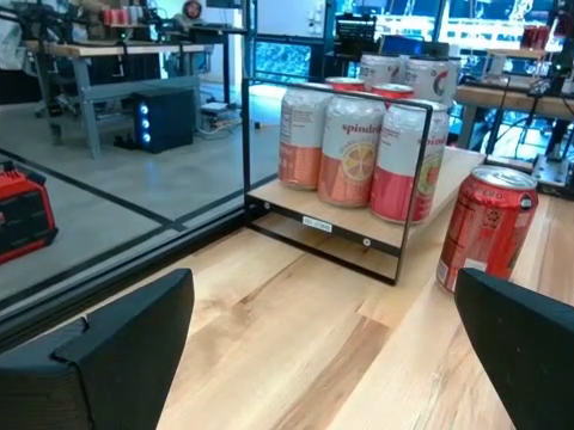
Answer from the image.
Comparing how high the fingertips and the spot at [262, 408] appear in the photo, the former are higher.
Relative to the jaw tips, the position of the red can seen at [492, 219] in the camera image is higher.
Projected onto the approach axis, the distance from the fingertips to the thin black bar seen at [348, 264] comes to 269mm.
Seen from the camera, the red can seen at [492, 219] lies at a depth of 320mm.
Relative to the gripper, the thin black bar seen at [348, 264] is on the right.
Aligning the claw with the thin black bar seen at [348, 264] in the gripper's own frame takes 51mm right and 130mm down.
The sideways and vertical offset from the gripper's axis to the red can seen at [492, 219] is 158mm right and 56mm down.
